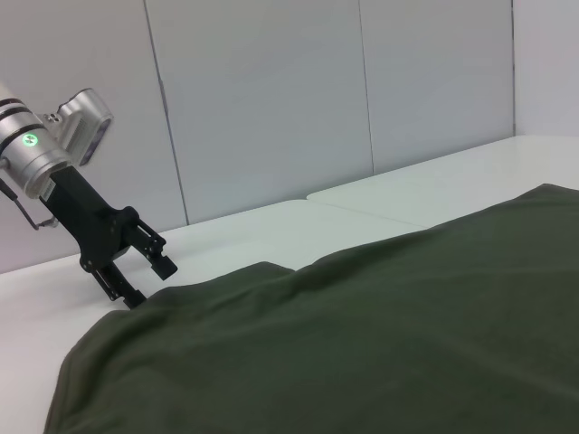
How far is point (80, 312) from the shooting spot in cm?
59.1

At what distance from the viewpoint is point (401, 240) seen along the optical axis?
2.133ft

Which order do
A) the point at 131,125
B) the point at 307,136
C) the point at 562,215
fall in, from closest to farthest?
the point at 562,215 < the point at 131,125 < the point at 307,136

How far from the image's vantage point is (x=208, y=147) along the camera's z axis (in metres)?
0.895

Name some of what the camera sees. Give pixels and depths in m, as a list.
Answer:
- grey panelled wall (272, 108): 0.943 m

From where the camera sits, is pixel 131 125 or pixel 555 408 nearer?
pixel 555 408

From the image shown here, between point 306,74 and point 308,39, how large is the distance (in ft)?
0.193

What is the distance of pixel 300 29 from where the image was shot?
94.2 cm

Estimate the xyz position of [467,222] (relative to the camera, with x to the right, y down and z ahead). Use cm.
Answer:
(21.7, 0.6, 69.3)

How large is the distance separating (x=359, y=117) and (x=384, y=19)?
18.6cm

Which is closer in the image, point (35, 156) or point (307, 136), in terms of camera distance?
point (35, 156)

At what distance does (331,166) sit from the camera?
1031 mm

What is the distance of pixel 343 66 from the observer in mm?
1001

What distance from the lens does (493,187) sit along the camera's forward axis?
0.863 m

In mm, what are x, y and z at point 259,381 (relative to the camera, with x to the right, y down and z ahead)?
(-25, 116, 392)

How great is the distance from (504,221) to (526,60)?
2.150 ft

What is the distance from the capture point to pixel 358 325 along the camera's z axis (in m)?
0.454

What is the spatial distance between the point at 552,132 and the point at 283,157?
61.7 cm
